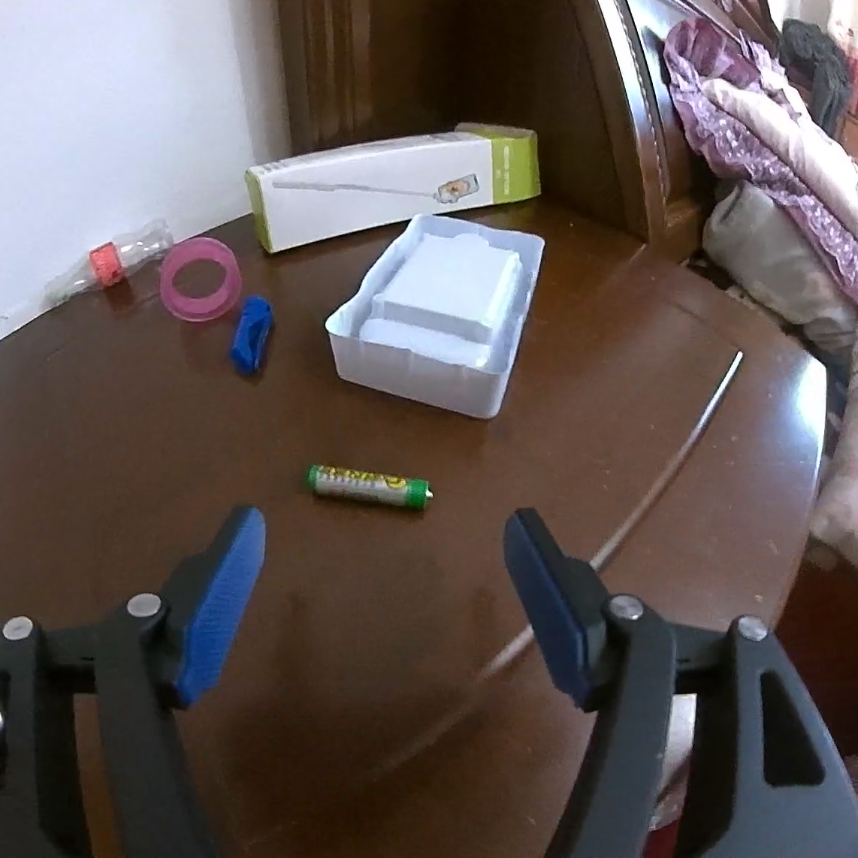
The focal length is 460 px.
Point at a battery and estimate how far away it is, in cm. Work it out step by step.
Pixel: (369, 484)
Edges: (305, 479), (432, 496)
Size in pixels = √((432 − 305)² + (496 − 479)²) = 128 px
Physical size ≈ 4.6 cm
Depth = focal length × physical size ÷ size in pixels = 460 × 4.6 ÷ 128 = 16.5 cm
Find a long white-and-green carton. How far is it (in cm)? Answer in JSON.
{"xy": [394, 190], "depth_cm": 28.5}
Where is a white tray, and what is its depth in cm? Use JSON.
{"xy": [439, 318], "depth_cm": 18.7}
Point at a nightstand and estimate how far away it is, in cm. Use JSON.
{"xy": [664, 408], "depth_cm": 18.8}
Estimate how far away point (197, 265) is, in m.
0.282
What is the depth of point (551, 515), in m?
0.156
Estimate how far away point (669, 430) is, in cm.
17.9
